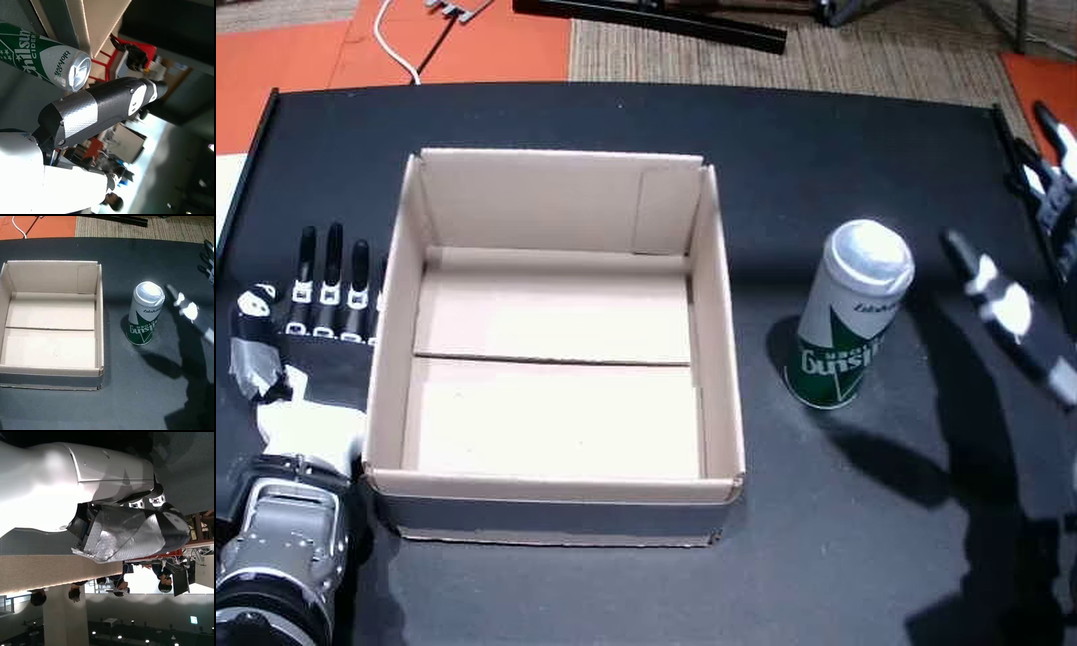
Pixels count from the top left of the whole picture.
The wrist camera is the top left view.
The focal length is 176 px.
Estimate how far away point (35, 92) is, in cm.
38.8
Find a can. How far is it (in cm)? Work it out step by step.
Position in the image: (40, 60)
Endpoints: (30, 74), (44, 37)
Span in the image = sqrt((44 - 30)^2 + (74 - 37)^2) = 40 px
True span ≈ 4.8 cm
Depth = focal length * true span / span in the image = 176 * 4.8 / 40 = 21.1 cm
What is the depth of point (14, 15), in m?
0.249
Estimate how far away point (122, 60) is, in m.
2.231
